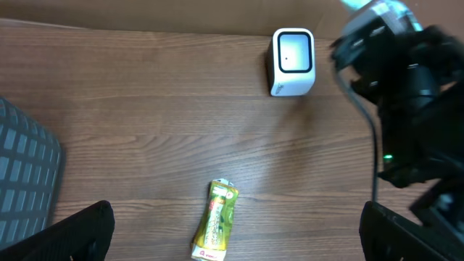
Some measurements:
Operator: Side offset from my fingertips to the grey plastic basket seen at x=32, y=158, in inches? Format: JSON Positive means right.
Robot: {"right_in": -11.3}
